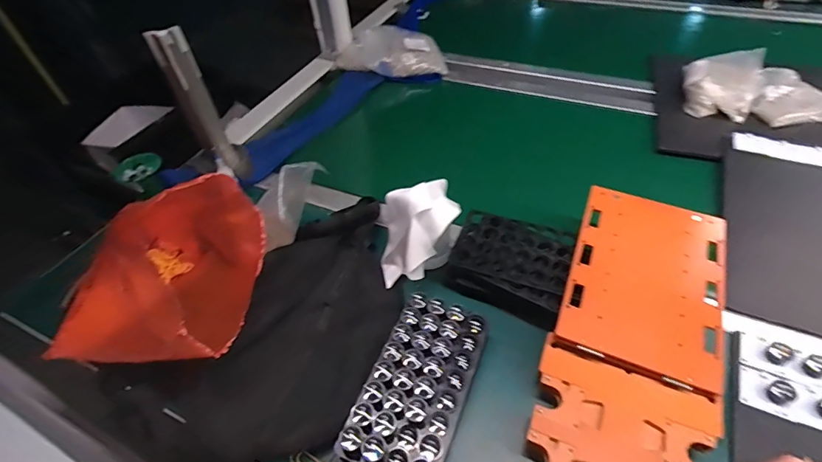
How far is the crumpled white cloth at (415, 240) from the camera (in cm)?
55.0
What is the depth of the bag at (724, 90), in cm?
79.6
